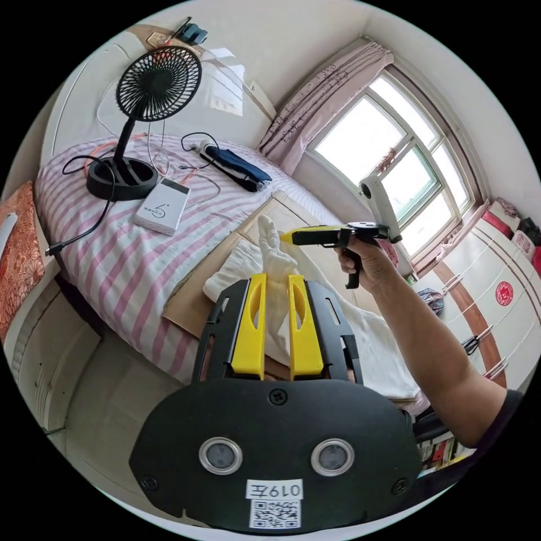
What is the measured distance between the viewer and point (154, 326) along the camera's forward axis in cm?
24.7

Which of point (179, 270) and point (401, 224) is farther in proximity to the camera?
point (401, 224)

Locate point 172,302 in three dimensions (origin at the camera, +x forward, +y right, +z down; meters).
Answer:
(0.267, -0.190, 0.052)

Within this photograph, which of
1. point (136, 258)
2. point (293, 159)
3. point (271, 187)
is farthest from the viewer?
point (293, 159)

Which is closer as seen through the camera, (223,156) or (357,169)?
(223,156)

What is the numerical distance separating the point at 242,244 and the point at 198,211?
0.774 ft

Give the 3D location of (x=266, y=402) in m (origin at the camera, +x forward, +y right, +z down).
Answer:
(0.046, -0.002, 0.045)

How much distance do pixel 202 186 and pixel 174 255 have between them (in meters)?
0.446

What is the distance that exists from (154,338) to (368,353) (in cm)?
74.1

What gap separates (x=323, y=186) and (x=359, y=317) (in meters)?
2.752

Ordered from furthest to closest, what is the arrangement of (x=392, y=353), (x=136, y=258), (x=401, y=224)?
(x=401, y=224) → (x=392, y=353) → (x=136, y=258)

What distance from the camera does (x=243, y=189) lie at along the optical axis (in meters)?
0.870

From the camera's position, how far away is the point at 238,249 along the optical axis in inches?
15.95

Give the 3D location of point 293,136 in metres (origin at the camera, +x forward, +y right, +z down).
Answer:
(2.014, 0.359, -2.283)

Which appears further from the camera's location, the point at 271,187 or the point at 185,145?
the point at 271,187

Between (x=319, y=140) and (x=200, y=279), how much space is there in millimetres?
3444

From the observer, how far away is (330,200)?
9.014 ft

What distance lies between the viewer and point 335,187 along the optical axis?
2.588 m

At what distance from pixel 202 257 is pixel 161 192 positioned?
0.263 m

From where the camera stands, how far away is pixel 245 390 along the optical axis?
1.94 inches

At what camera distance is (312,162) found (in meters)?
2.368

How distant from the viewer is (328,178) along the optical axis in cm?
251.5

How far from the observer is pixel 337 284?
779 millimetres
